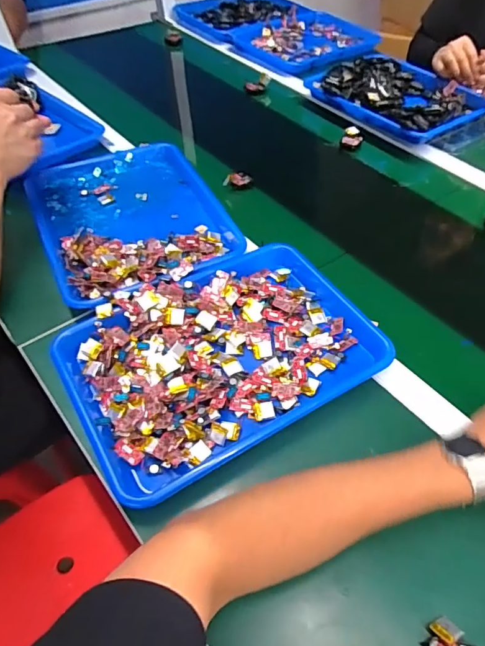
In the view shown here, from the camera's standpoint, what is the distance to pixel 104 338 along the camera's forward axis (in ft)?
1.73

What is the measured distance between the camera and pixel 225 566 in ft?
0.92

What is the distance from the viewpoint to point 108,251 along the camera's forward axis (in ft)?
2.05

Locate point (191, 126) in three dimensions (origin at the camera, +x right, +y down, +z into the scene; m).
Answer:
(-0.143, -0.588, 1.443)

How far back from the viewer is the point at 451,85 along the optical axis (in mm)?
874

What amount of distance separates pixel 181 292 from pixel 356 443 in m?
0.28

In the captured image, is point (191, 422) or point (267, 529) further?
point (191, 422)

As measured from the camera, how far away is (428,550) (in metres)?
0.35

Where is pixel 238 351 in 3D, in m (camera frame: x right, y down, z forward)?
(-0.002, 0.037, 0.511)

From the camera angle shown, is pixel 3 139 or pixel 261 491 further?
pixel 3 139

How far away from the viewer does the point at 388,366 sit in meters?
0.48

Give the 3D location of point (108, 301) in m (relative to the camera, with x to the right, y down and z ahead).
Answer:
(-0.157, -0.021, 0.549)

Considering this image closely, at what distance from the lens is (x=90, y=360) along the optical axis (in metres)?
0.52

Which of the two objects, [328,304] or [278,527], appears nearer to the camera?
[278,527]

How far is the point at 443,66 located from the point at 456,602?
3.143 feet

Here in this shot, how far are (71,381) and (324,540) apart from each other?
32.5 centimetres

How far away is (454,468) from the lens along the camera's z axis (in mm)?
317

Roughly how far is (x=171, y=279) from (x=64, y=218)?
28.2cm

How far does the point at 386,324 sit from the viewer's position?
1.770 ft

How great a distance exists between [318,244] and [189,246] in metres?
0.21

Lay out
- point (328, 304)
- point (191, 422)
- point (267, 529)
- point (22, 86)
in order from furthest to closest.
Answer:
point (22, 86), point (328, 304), point (191, 422), point (267, 529)

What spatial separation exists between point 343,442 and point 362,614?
18.0 cm

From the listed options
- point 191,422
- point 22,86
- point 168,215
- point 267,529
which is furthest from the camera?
point 22,86
